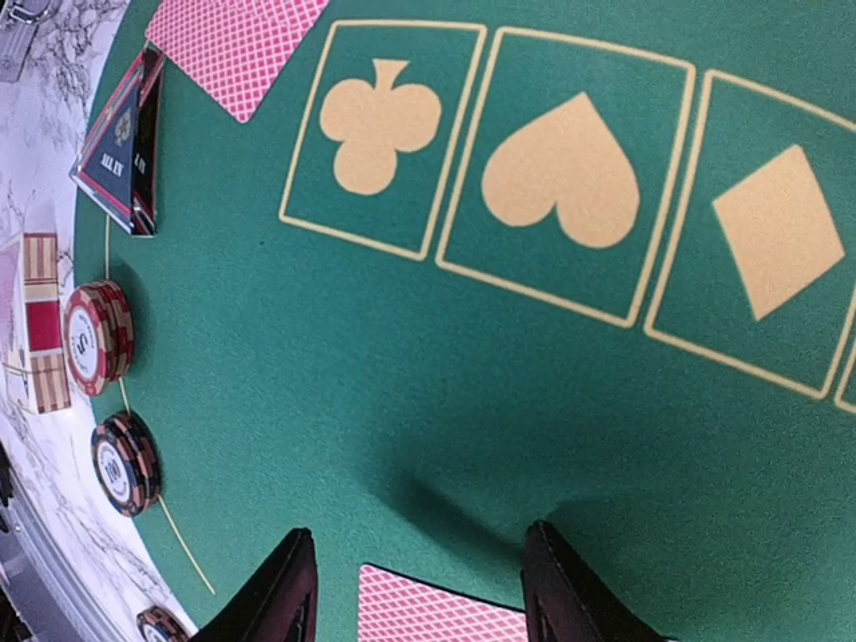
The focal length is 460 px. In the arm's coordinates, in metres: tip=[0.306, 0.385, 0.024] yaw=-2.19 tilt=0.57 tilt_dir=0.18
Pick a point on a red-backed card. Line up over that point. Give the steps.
Red-backed card: pixel (403, 609)
Where the gripper would land: (440, 529)
Offset right in the picture ≈ -0.012 m
Offset up in the picture ≈ -0.030 m
Picture right, in the arm's axes = (cos(yaw), sin(yaw)) = (cos(-2.19), sin(-2.19)) = (-0.580, -0.814)
Picture up, in the arm's axes = (-sin(yaw), cos(yaw)) = (0.814, -0.580)
Move = offset right × picture right + offset up × picture up = -0.012 × (-0.580, -0.814) + (-0.030) × (0.814, -0.580) = (-0.017, 0.027) m
New position = tip + move = (0.306, 0.385) + (-0.017, 0.027) = (0.289, 0.412) m
Distance to move = √((-0.017)² + 0.027²) = 0.032 m
Lined up to begin with (within 0.02 m)? 0.032 ≥ 0.02, so no
